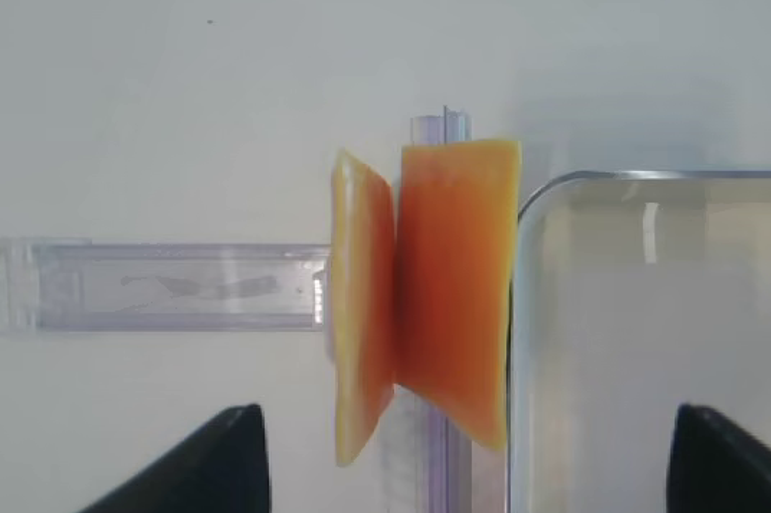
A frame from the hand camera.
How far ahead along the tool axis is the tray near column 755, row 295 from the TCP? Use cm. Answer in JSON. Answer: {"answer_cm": 15.2}
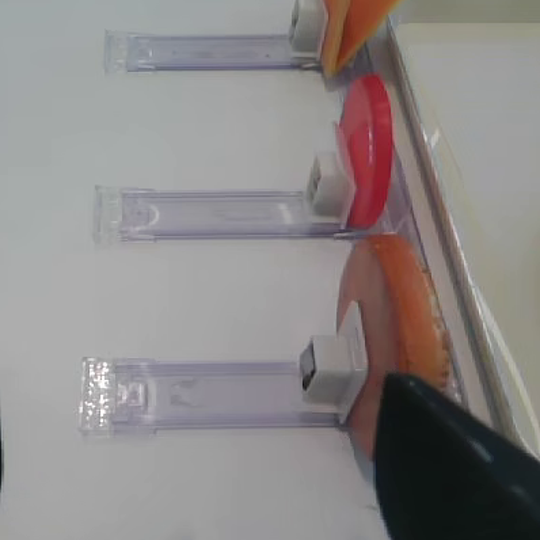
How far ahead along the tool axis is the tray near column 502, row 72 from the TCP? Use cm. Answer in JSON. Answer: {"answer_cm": 38.0}
